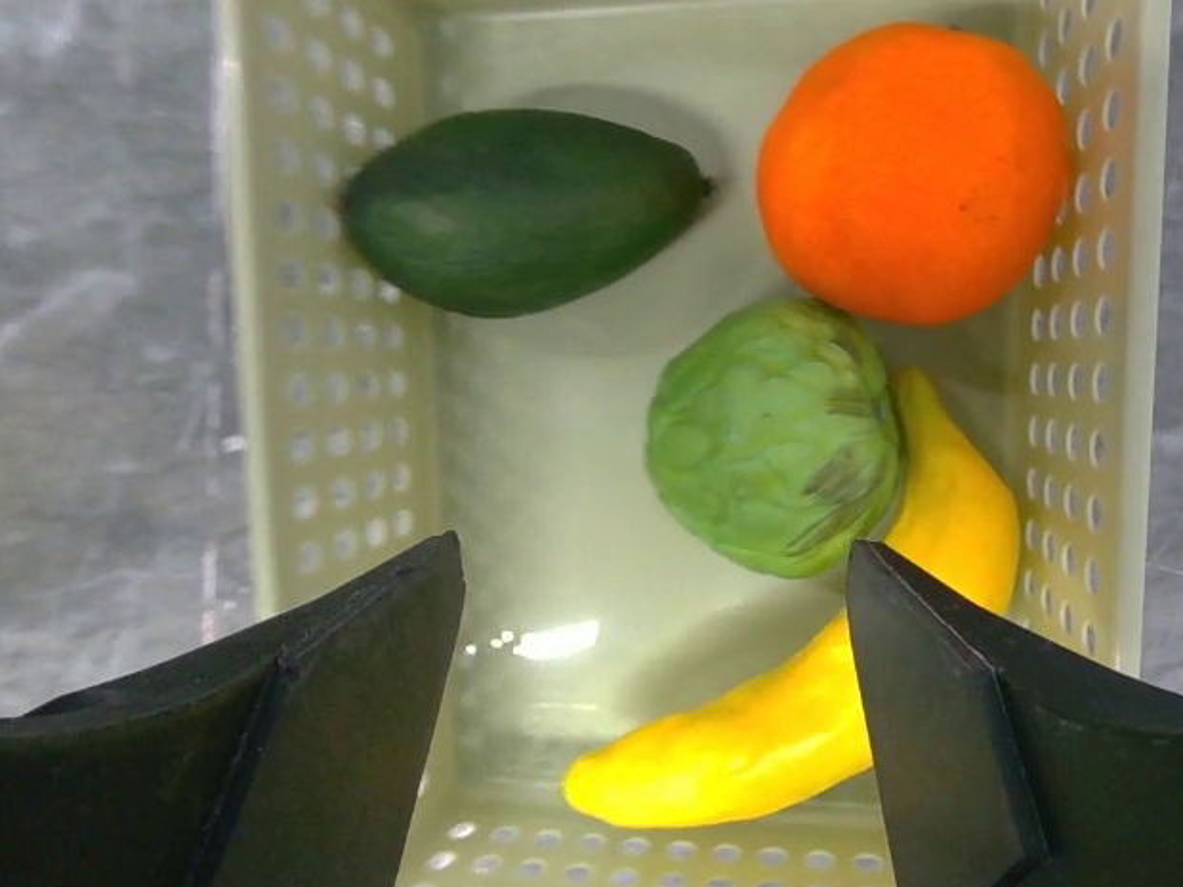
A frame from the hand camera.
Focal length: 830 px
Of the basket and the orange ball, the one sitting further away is the basket.
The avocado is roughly 0.054 metres across.
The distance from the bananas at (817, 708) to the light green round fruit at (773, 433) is 0.070 metres.
